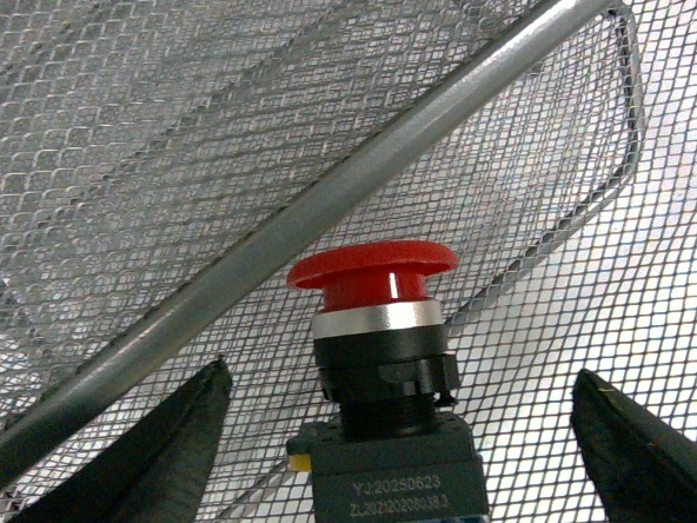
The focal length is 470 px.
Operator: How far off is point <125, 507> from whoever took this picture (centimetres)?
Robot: About 6.4 cm.
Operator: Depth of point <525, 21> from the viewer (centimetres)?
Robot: Its depth is about 8.2 cm.
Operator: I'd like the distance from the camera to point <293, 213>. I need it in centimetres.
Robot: Approximately 8.1 cm.
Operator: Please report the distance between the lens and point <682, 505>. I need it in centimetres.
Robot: Its depth is about 7.0 cm.
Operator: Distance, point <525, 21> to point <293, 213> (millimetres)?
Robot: That's roughly 52 mm.
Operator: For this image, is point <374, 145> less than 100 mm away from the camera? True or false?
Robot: True.
